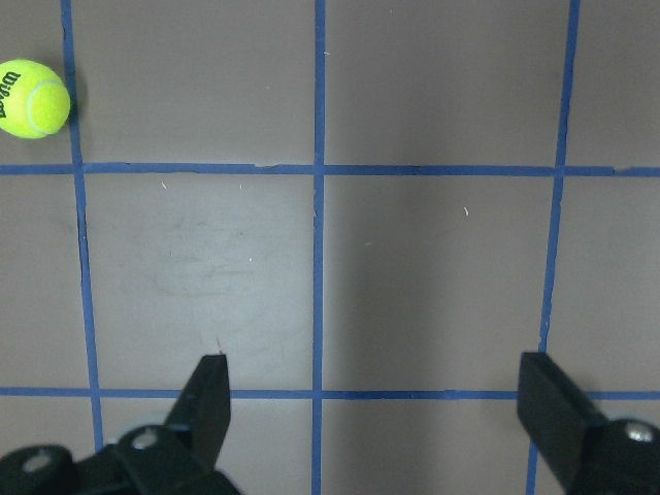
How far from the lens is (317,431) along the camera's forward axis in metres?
0.53

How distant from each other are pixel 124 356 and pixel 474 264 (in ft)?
1.26

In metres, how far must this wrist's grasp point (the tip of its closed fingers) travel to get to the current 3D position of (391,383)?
0.38

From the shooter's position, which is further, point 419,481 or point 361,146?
point 419,481

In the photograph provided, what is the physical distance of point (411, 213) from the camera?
49.0 cm

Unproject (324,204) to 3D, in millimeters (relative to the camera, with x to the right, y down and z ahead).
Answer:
(-14, -42, 489)

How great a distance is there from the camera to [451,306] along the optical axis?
507mm

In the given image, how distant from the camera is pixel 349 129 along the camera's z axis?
476 mm

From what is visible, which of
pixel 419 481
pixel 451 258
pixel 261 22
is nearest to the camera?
pixel 261 22

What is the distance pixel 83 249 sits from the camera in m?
0.49

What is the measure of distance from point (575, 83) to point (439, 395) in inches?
13.70

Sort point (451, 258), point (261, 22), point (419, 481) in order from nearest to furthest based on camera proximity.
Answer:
point (261, 22)
point (451, 258)
point (419, 481)

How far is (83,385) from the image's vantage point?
520 mm

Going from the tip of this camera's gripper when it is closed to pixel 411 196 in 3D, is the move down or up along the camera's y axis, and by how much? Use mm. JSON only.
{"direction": "up", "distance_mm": 88}

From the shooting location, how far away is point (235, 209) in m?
0.49

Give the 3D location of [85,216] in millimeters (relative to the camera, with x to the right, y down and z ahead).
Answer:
(-257, -30, 489)

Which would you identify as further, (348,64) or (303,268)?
(303,268)

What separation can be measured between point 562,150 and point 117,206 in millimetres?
451

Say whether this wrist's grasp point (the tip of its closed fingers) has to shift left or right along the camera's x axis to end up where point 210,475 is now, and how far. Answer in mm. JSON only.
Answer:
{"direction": "left", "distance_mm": 33}

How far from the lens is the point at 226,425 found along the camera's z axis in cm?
14.0

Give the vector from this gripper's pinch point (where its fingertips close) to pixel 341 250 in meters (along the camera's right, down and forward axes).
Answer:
(-0.008, -0.034, 0.337)

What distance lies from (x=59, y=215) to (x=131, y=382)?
19.1 centimetres

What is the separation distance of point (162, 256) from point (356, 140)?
0.755 ft

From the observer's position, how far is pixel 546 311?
509mm

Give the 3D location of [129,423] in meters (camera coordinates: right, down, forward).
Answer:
(-0.229, 0.195, 0.528)

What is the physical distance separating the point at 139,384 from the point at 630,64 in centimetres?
59.8
